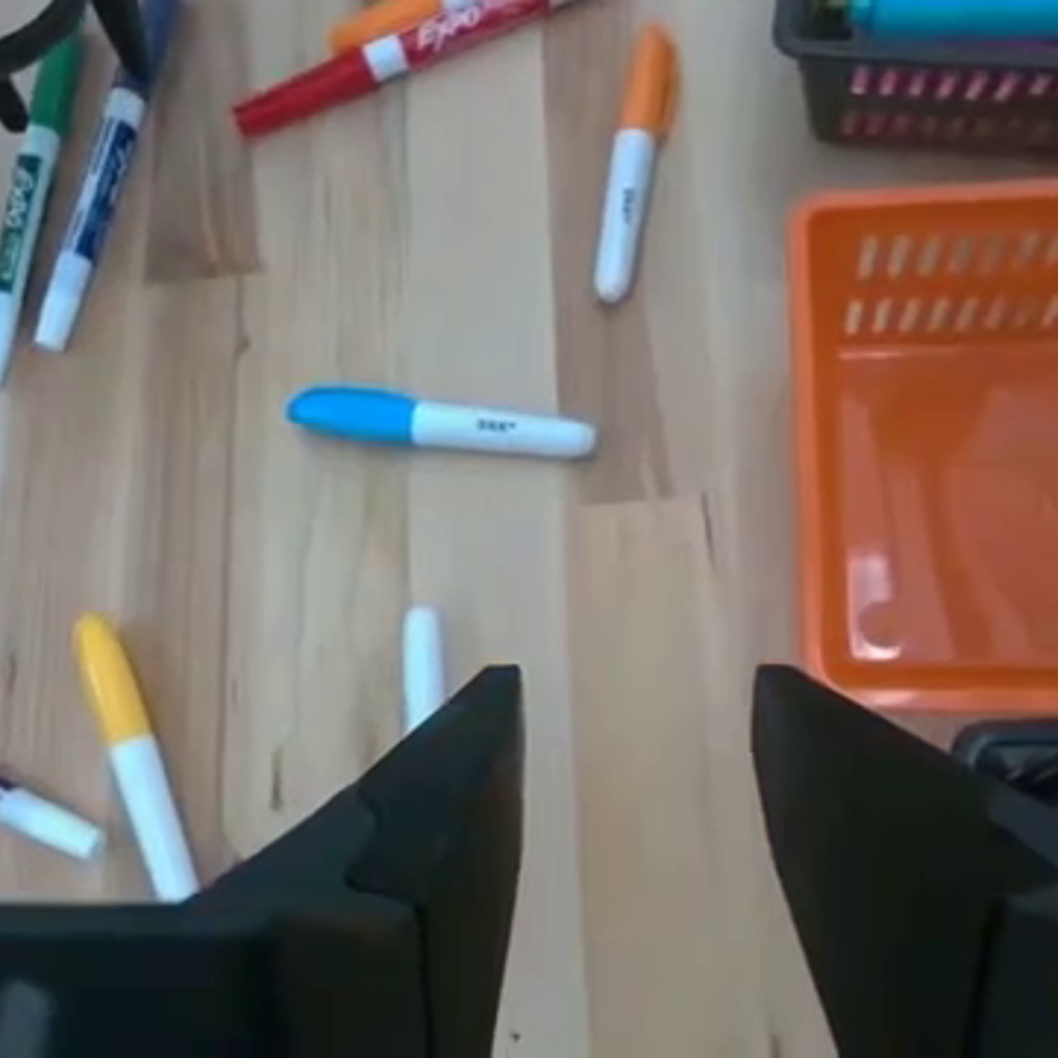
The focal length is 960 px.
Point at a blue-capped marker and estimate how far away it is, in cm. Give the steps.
Location: (377, 415)
Opposite edges: (289, 403), (591, 450)
Apparent size = √((591 - 289)² + (450 - 403)²) = 306 px
Real size ≈ 8.7 cm
Depth = focal length × real size / apparent size = 960 × 8.7 / 306 = 27.3 cm
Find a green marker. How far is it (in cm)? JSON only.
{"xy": [57, 83], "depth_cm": 31.7}
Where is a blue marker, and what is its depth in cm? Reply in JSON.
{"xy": [121, 116], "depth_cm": 30.8}
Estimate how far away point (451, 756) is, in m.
0.080
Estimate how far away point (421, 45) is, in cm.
29.7
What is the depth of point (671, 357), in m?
0.268
